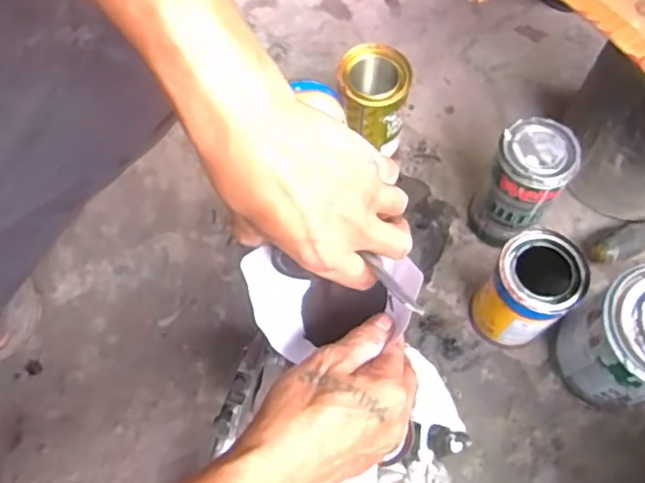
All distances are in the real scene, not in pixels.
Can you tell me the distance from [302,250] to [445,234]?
340 millimetres

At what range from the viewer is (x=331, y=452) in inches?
13.71

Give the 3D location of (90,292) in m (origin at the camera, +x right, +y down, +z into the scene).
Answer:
(-0.250, 0.055, 0.647)

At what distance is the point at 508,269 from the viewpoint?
501 millimetres

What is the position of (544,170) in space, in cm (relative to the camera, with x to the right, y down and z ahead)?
(19.6, -6.3, 52.5)

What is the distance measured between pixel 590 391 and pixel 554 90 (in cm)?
35.7

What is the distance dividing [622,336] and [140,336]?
0.456m

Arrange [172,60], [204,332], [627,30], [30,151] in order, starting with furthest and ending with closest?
[204,332]
[627,30]
[30,151]
[172,60]

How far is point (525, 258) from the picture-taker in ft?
1.804

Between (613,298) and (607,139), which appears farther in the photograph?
(607,139)

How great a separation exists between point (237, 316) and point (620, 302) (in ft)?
1.197

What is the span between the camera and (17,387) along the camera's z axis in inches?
23.93

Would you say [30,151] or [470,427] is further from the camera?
[470,427]

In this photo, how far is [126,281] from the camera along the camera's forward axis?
648 millimetres

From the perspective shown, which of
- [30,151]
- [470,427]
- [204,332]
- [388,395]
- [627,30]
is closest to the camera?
[388,395]

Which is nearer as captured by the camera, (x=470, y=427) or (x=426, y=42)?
(x=470, y=427)

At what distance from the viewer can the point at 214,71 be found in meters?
0.294

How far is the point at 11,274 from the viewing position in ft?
1.790

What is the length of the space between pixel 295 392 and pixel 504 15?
616mm

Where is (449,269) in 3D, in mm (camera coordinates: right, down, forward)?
(137, 30, 638)

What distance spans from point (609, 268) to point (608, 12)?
0.257 metres

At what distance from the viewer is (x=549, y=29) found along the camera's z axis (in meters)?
0.750

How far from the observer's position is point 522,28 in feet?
2.469
